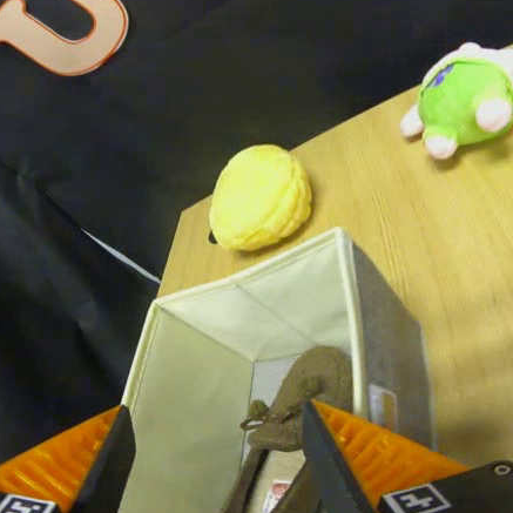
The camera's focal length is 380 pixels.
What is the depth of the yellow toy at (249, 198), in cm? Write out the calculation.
Real size ≈ 14.1 cm
Endpoints: (210, 198), (312, 198)
Apparent size = 312 - 210 = 102 px
Depth = focal length * real size / apparent size = 380 * 14.1 / 102 = 52.5 cm
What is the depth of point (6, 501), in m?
0.065
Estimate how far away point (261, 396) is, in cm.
38.5
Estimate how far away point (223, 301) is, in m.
0.317
